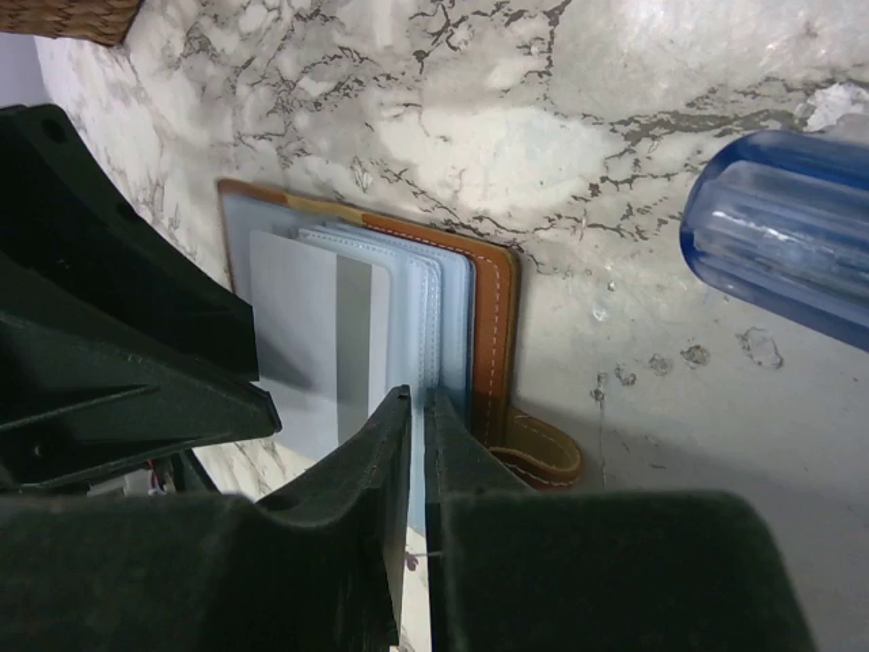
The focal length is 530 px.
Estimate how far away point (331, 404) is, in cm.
18.0
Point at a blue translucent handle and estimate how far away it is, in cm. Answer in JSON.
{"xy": [774, 231], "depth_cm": 6.9}
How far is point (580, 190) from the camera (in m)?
0.110
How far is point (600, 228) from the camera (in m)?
0.108
